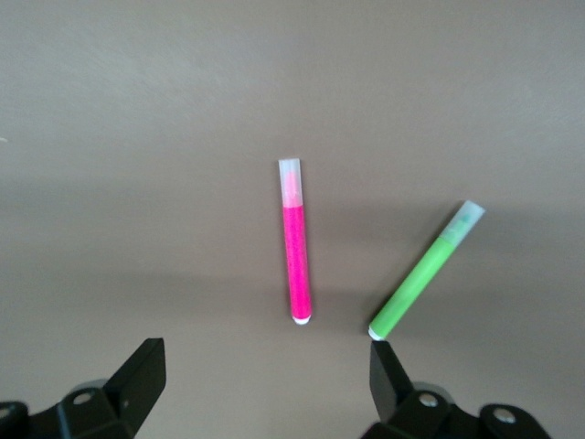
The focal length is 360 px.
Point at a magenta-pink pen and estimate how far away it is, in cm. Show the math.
Location: (293, 212)
Edge pixels: (288, 159), (302, 323)
Size in the image = sqrt((302 - 288)^2 + (323 - 159)^2) = 165 px
Actual size ≈ 12.9 cm
Depth = focal length * actual size / size in the image = 360 * 12.9 / 165 = 28.1 cm
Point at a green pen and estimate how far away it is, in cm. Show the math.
Location: (468, 215)
Edge pixels: (372, 338), (476, 204)
Size in the image = sqrt((476 - 372)^2 + (338 - 204)^2) = 170 px
Actual size ≈ 13.3 cm
Depth = focal length * actual size / size in the image = 360 * 13.3 / 170 = 28.2 cm
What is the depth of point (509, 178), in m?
0.27
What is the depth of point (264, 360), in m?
0.31
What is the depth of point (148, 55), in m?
0.26
